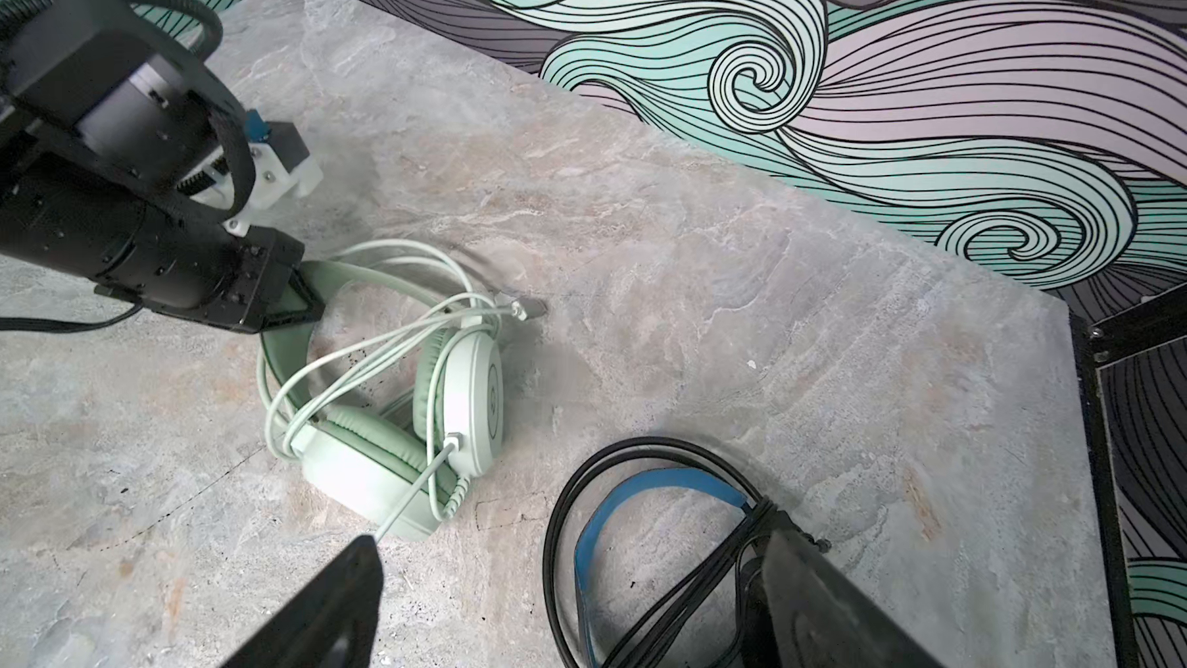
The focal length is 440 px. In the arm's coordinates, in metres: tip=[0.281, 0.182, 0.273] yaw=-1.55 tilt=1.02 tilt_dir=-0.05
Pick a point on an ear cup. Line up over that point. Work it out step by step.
Ear cup: at (435, 341)
Spot straight below the gripper: (531, 584)
Error right in the picture ~ -0.074 m
Error up in the picture ~ 0.135 m
Picture right, in the arm's axes = (cos(yaw), sin(yaw)) = (cos(-1.55), sin(-1.55)) = (0.021, -1.000)
Picture up, in the arm's axes = (-sin(yaw), cos(yaw)) = (1.000, 0.021)
Move = error right * picture right + error up * picture up = -0.074 * (0.021, -1.000) + 0.135 * (1.000, 0.021) = (0.133, 0.077) m
Target = tip + move = (0.281, 0.182) + (0.133, 0.077) = (0.414, 0.259) m
Length of the move = sqrt(0.133**2 + 0.077**2) = 0.154 m
Lined up to begin with (within 0.02 m)? 0.154 >= 0.02, so no
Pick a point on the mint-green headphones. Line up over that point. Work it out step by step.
Mint-green headphones: at (369, 456)
Spot straight below the gripper: (531, 584)
Error right in the picture ~ -0.104 m
Error up in the picture ~ 0.063 m
Picture right, in the arm's axes = (cos(yaw), sin(yaw)) = (cos(-1.55), sin(-1.55)) = (0.021, -1.000)
Picture up, in the arm's axes = (-sin(yaw), cos(yaw)) = (1.000, 0.021)
Move = error right * picture right + error up * picture up = -0.104 * (0.021, -1.000) + 0.063 * (1.000, 0.021) = (0.061, 0.105) m
Target = tip + move = (0.281, 0.182) + (0.061, 0.105) = (0.342, 0.287) m
Length of the move = sqrt(0.061**2 + 0.105**2) = 0.121 m
Lined up to begin with (within 0.02 m)? 0.121 >= 0.02, so no
